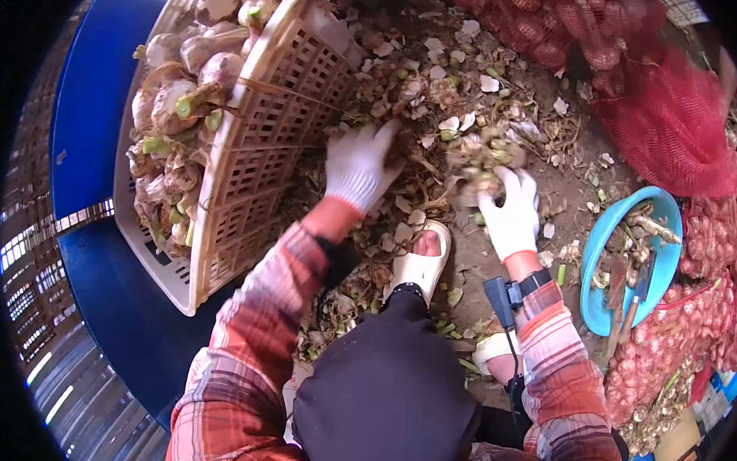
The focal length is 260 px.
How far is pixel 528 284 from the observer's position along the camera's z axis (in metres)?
0.282

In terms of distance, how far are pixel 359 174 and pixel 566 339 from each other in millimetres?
351

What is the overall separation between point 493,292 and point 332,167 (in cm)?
28.0

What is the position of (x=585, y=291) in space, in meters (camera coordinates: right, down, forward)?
(0.409, 0.113, 0.339)

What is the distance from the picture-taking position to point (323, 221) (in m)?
0.315

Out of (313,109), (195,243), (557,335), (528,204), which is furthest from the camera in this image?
(313,109)

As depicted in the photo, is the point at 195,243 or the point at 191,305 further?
the point at 191,305

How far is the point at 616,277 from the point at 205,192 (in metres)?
0.774

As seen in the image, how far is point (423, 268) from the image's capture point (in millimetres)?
447

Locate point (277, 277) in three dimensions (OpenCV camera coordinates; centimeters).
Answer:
(-10.8, 5.3, 28.2)

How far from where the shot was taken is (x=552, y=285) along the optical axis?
0.860ft

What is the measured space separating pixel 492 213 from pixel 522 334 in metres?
0.185

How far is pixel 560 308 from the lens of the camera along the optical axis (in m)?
0.249

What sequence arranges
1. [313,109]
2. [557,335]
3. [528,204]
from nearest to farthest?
[557,335], [528,204], [313,109]

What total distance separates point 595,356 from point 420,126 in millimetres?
868

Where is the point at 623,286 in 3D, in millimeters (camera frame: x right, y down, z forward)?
(591, 125, 352)

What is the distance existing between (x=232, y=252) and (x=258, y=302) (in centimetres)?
20.0

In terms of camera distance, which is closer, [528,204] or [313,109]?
[528,204]

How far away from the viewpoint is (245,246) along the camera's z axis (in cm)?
45.7

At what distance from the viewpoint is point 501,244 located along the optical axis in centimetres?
33.8

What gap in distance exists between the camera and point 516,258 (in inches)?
12.08

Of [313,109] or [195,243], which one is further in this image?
[313,109]

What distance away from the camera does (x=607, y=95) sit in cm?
26.5
